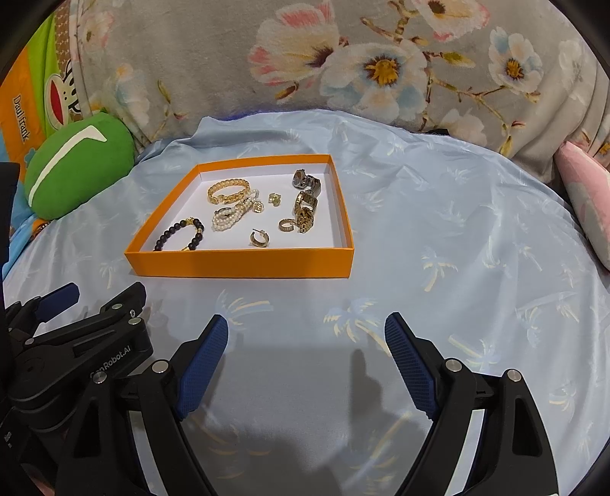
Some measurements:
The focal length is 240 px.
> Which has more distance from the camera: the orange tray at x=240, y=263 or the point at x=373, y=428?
The orange tray at x=240, y=263.
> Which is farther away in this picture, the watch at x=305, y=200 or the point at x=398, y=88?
The point at x=398, y=88.
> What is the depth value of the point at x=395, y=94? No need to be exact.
Around 365 millimeters.
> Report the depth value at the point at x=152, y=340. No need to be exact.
Around 144 millimeters.
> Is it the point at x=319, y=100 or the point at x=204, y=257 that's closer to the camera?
The point at x=204, y=257.
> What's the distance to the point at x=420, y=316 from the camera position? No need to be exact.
Around 158 millimeters.
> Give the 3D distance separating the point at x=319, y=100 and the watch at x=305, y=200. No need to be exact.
Around 295 millimeters.
